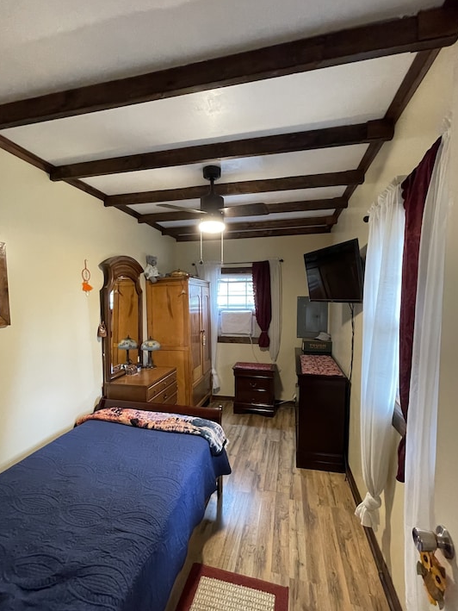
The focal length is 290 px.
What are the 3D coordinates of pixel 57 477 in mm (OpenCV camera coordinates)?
(-964, 966, 1556)

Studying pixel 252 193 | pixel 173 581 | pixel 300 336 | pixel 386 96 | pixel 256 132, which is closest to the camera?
pixel 173 581

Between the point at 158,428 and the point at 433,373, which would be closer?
the point at 433,373

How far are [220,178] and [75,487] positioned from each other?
93.5 inches

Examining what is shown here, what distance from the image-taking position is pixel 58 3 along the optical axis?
979 mm

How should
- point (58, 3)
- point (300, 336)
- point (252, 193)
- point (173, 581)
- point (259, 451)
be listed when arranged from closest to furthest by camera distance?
point (58, 3)
point (173, 581)
point (252, 193)
point (259, 451)
point (300, 336)

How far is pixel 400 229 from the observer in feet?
5.05

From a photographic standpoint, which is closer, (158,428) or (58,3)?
(58,3)

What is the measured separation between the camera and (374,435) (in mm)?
1589

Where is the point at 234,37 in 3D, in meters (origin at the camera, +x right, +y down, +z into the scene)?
(0.02, -0.99, 1.14)

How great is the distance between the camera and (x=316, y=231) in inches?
165

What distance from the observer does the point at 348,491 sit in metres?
2.46

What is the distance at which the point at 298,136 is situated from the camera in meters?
1.83

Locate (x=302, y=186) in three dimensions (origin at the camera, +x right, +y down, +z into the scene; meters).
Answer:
(0.60, -0.98, 2.52)

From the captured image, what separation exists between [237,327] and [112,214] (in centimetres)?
240

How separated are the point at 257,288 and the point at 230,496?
106 inches

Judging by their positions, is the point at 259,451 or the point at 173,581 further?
the point at 259,451

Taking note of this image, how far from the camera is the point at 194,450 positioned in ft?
6.11

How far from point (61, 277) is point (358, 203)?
2518 mm

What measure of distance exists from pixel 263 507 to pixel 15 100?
3.02 metres

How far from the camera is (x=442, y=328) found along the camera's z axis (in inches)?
29.0

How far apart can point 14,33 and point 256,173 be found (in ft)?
5.43

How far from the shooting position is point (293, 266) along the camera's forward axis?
171 inches
